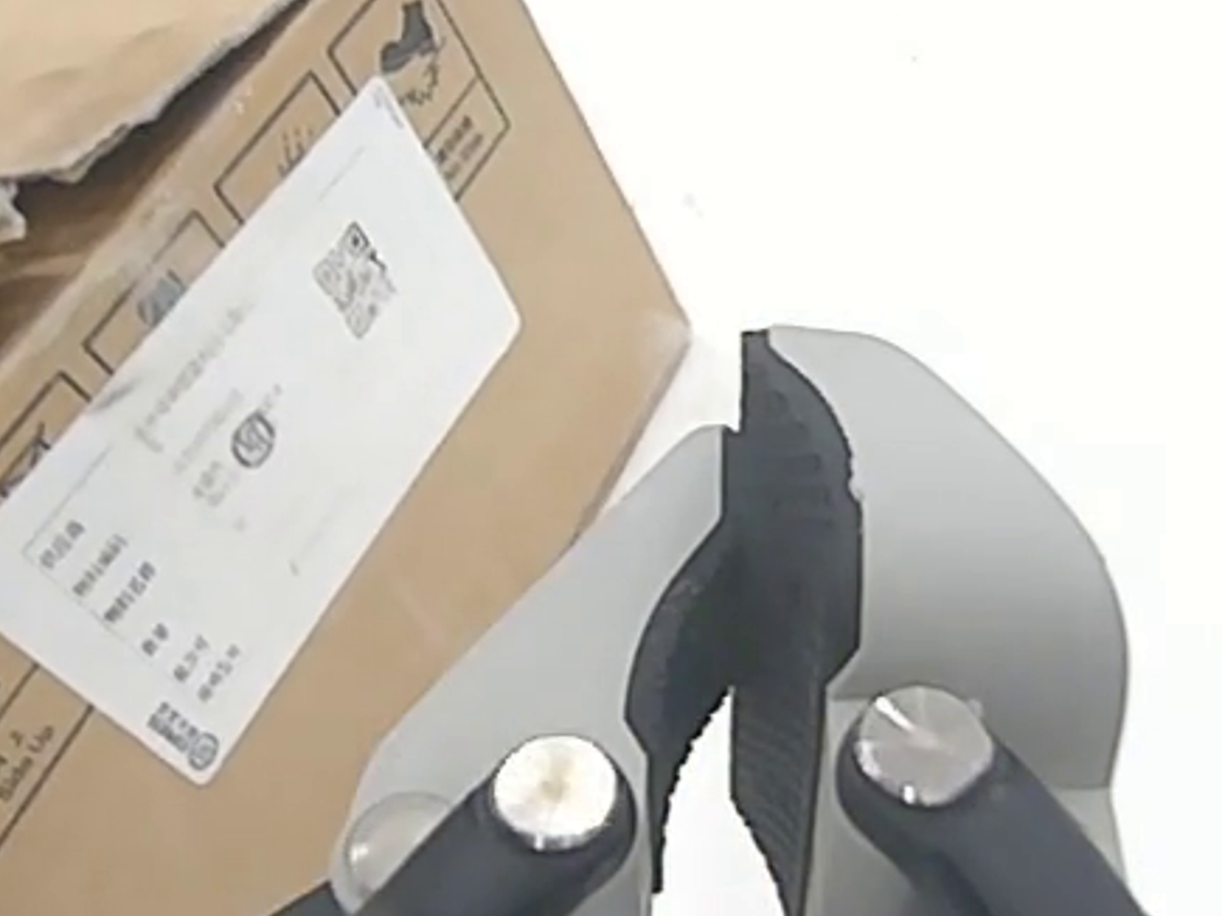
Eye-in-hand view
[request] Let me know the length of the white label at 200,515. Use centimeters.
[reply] 12.2 centimeters or so.
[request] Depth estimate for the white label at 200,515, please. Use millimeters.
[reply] Close to 245 millimeters.
